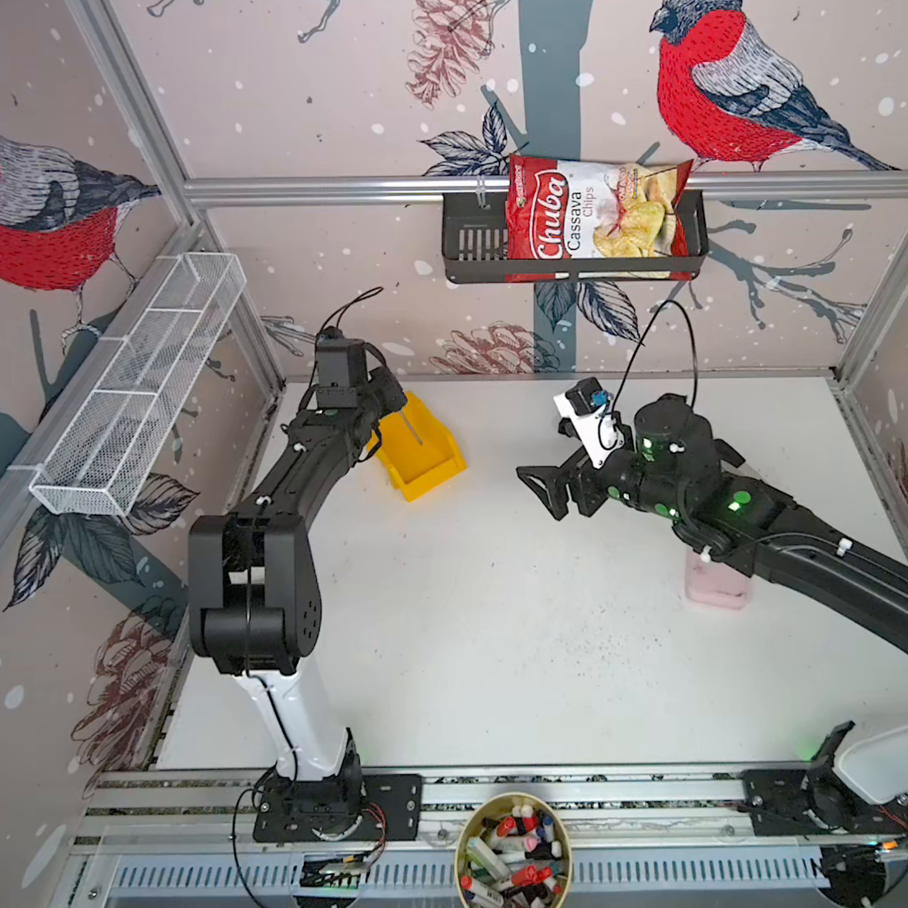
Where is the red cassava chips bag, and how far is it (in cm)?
(589, 209), 88.7 cm
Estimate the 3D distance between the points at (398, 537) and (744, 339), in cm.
78.3
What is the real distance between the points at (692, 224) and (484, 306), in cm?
41.1
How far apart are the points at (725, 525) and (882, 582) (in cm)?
12.7
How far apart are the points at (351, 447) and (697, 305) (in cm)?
76.2
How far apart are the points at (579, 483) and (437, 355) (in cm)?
67.9
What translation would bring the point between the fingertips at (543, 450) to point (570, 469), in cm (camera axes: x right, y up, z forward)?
2.7, -1.7, -9.2
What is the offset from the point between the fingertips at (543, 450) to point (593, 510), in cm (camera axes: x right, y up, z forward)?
5.4, -6.5, -6.9
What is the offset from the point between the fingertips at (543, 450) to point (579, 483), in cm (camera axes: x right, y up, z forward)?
3.6, -3.1, -10.1
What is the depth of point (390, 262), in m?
1.077
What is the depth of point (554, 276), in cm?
92.1
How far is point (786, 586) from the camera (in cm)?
53.3
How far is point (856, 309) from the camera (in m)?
1.164
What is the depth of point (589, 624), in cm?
90.2
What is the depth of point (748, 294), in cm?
114.1
